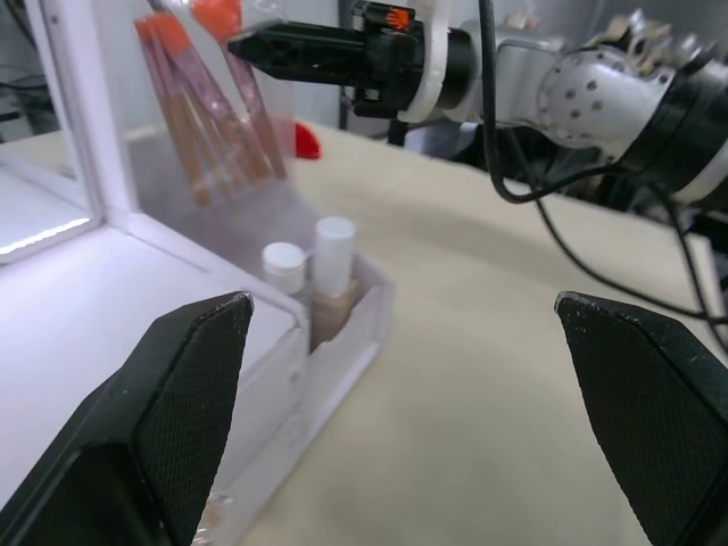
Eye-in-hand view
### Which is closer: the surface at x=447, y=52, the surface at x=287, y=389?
The surface at x=287, y=389.

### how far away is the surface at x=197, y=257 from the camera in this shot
227 mm.

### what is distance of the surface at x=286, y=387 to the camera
201 mm.

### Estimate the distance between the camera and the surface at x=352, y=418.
307 mm.

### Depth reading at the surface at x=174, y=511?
64 mm.

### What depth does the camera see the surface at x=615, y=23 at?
255 mm.

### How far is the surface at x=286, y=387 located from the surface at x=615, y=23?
271 mm.

